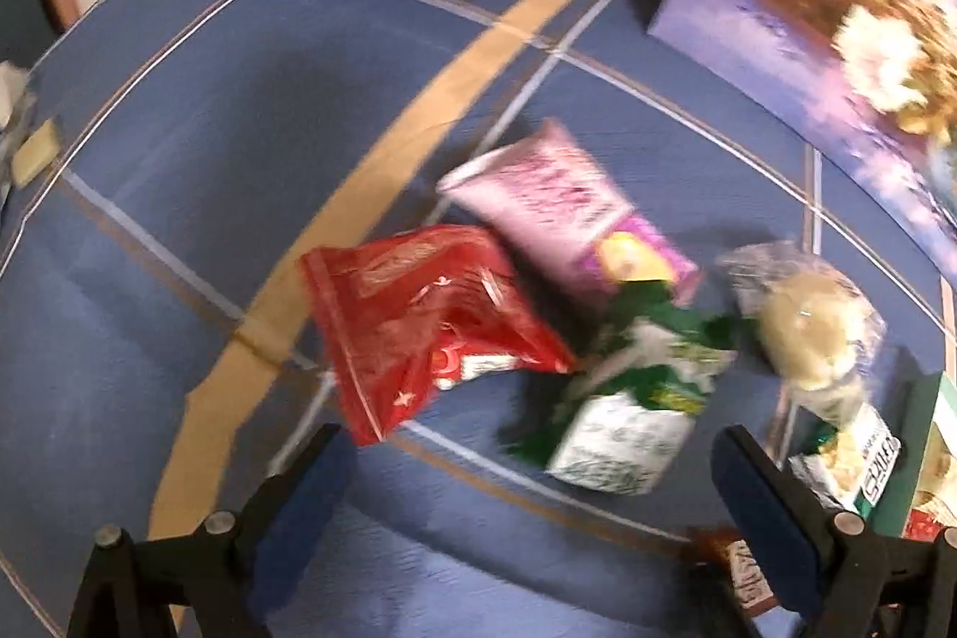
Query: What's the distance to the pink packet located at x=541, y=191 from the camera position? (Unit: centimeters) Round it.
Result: Roughly 16 cm from the viewpoint.
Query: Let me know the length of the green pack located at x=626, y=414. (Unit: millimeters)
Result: Probably 70 mm.
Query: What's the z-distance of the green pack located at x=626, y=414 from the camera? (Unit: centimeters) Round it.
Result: I'd estimate 14 cm.
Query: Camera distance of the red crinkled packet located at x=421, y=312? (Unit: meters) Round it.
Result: 0.12 m, roughly.
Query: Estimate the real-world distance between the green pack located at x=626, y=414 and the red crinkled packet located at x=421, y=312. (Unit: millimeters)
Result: Roughly 71 mm in a straight line.
